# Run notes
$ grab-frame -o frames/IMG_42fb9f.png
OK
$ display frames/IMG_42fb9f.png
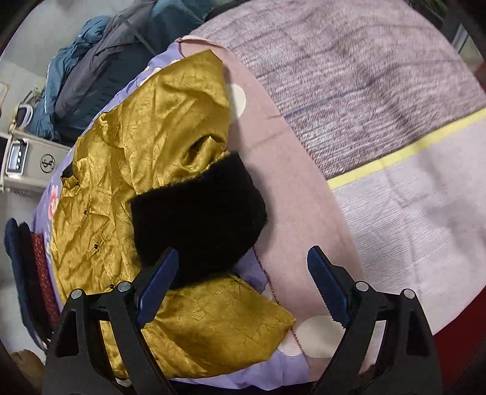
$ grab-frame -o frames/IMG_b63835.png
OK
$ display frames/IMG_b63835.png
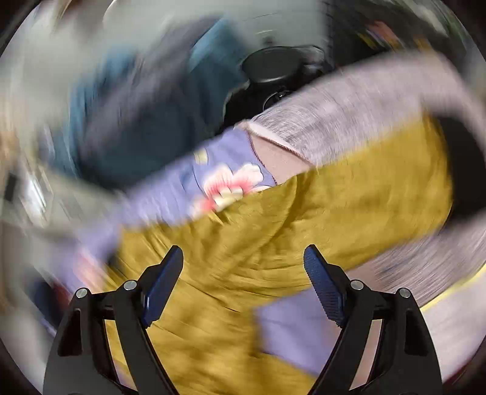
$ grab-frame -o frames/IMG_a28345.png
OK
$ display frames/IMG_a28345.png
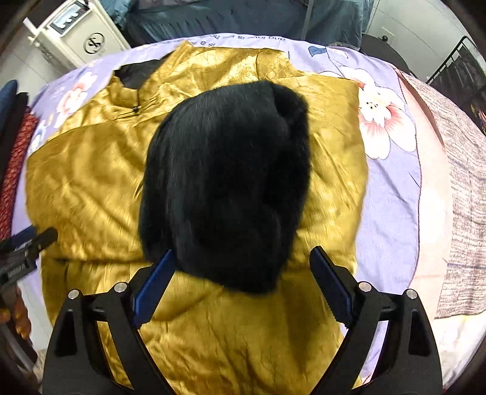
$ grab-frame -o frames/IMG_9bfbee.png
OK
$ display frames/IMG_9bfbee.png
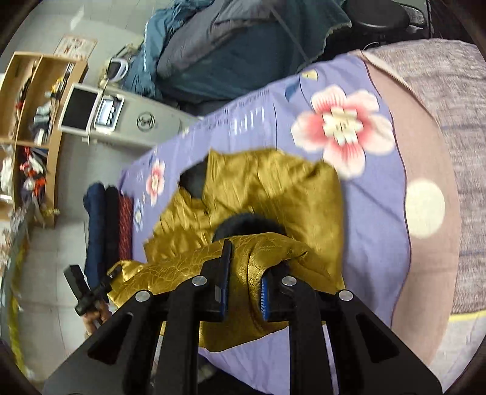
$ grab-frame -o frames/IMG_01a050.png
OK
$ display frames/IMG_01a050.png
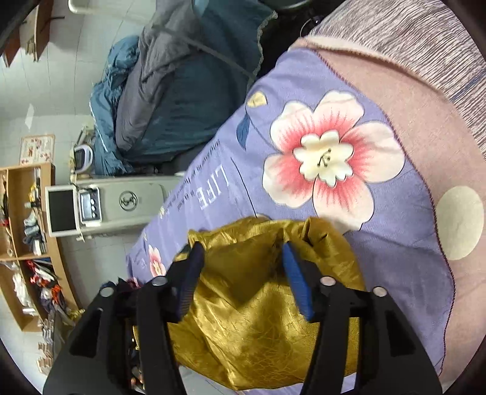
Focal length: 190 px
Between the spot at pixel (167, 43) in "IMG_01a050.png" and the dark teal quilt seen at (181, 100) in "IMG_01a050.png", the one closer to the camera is the spot at pixel (167, 43) in "IMG_01a050.png".
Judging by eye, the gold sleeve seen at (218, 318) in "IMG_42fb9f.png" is 154 mm from the camera.
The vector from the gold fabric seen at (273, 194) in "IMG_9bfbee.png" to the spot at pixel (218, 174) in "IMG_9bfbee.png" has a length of 137 mm.
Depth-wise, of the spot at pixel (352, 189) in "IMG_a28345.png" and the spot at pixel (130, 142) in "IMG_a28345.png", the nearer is the spot at pixel (352, 189) in "IMG_a28345.png".
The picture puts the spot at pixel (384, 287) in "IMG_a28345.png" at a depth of 141 mm.
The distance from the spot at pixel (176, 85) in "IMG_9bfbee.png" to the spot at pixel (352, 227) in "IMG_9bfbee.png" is 1563 mm.
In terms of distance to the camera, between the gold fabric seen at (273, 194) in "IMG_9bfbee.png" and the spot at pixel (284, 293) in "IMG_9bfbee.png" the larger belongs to the gold fabric seen at (273, 194) in "IMG_9bfbee.png".
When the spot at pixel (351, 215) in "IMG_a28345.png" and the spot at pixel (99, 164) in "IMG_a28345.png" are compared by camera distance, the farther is the spot at pixel (99, 164) in "IMG_a28345.png".
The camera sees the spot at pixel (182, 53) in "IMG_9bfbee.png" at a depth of 786 mm.
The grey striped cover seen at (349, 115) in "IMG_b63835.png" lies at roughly 225 mm from the camera.
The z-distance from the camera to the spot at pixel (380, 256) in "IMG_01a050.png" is 129 mm.
